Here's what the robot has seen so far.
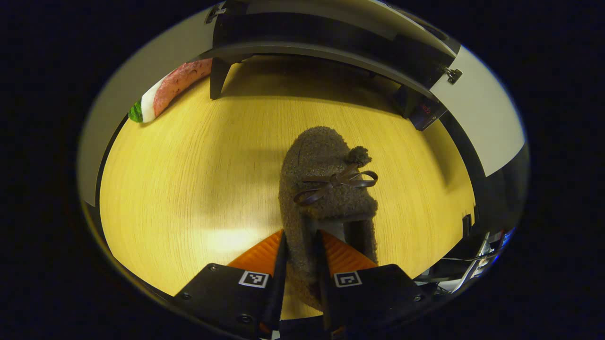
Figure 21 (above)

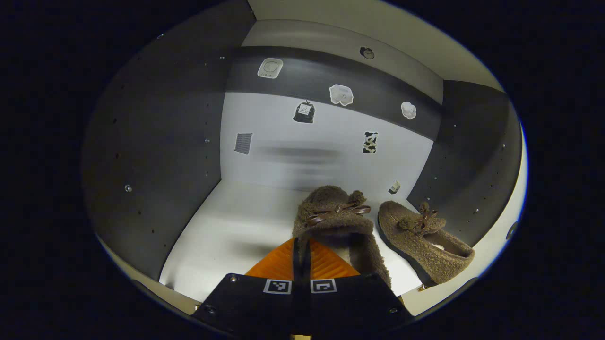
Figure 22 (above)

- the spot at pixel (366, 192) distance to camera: 33.9cm.
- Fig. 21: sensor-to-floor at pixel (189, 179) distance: 15.5cm.
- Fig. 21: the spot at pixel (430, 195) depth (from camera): 21.2cm.
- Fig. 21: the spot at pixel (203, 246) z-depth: 12.4cm.
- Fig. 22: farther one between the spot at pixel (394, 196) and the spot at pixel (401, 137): The spot at pixel (394, 196).
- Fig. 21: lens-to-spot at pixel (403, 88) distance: 27.4cm.
